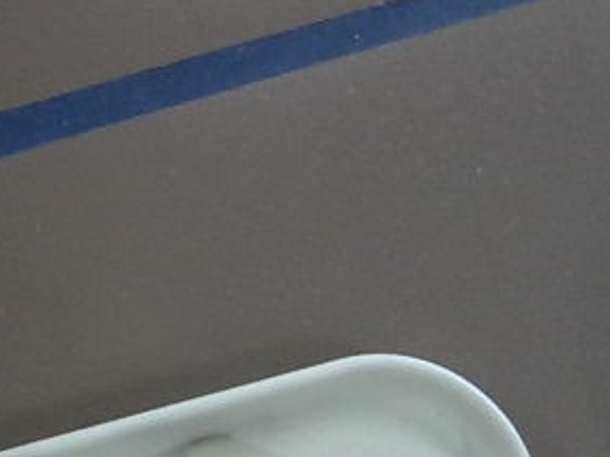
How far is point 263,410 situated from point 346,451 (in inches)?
0.81

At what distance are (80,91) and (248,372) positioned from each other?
2.86 inches

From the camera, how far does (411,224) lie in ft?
0.76

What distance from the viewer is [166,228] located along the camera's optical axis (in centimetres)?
21.8

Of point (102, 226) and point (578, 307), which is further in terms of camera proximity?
point (578, 307)

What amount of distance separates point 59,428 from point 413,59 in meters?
0.12

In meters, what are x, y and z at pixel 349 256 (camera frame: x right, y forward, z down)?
(0.010, 0.227, 0.006)

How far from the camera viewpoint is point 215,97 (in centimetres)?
22.7

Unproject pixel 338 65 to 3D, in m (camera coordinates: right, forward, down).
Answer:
(0.008, 0.236, -0.038)

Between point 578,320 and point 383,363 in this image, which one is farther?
point 578,320

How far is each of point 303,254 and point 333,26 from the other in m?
0.06

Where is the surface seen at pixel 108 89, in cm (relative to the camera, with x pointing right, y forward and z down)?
(-4.4, 22.2, -3.1)

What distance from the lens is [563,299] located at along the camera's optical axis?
0.775 ft

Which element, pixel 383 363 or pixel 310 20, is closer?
pixel 383 363

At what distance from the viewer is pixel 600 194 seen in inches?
9.60

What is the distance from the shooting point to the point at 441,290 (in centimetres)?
23.0

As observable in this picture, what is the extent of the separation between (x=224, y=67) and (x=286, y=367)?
7.0cm

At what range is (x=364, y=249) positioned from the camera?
0.747 feet

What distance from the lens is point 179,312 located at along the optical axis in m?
0.21

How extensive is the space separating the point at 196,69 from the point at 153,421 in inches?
3.16

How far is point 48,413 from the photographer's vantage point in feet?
0.67
